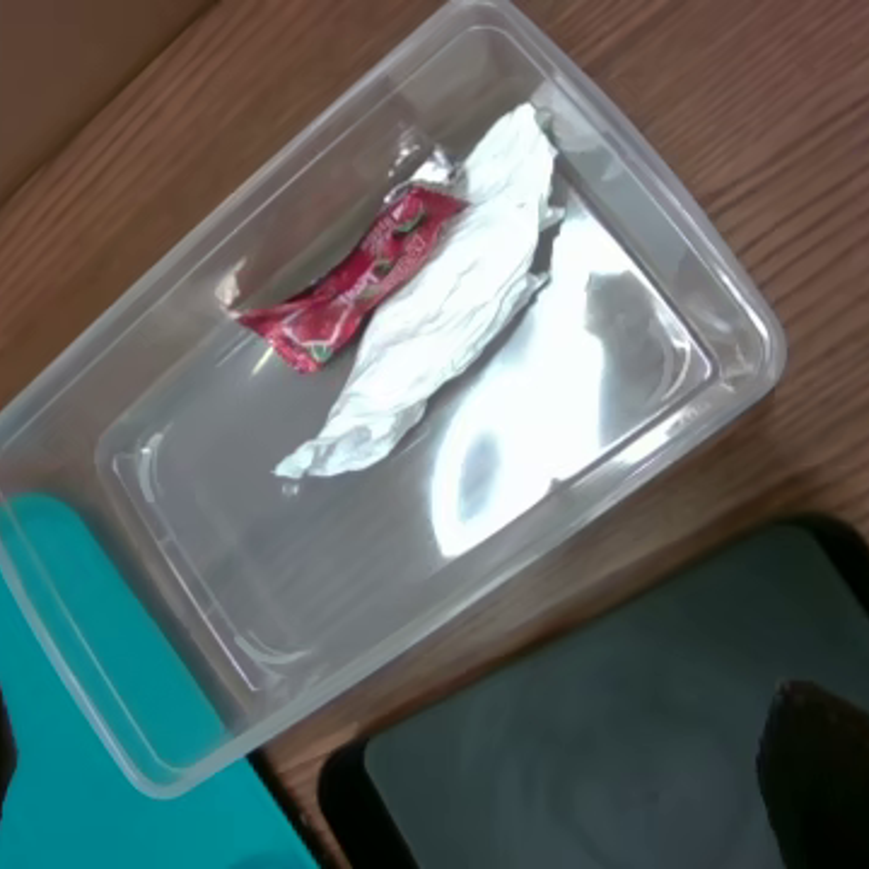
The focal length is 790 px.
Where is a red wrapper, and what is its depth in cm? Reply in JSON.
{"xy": [310, 324], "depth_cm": 39.1}
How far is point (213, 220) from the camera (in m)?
0.325
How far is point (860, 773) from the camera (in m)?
0.076
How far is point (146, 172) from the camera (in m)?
0.457
